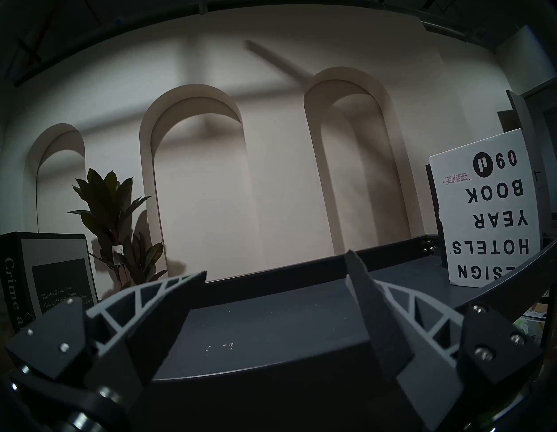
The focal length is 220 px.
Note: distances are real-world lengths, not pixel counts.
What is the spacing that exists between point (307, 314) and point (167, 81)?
196.5cm

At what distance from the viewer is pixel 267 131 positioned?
1.605m

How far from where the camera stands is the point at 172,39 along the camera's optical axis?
1.590 meters

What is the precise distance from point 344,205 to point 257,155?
82.9cm

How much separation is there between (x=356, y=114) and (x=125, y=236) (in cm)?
213.4

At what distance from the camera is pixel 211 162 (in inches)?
68.39

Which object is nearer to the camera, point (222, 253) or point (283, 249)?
point (283, 249)

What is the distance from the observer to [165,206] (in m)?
1.684

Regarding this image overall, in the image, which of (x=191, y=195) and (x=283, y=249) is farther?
(x=191, y=195)

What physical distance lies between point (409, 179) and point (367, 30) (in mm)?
1486

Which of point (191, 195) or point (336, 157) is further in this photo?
point (336, 157)

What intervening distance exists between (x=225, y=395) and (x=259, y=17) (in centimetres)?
245.4

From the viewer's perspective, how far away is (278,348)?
264 mm

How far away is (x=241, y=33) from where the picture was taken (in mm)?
1649

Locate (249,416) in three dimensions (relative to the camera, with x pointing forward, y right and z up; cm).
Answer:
(13.9, -2.1, -15.1)

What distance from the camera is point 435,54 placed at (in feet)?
6.019

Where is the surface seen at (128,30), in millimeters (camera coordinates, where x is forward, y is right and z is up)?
(1587, -1429, 1783)

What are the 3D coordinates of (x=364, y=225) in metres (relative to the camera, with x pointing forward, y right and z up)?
(1.818, 0.732, -0.081)

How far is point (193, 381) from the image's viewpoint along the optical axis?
0.137 meters

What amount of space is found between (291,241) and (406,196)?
3.612 ft

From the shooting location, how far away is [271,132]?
5.274ft
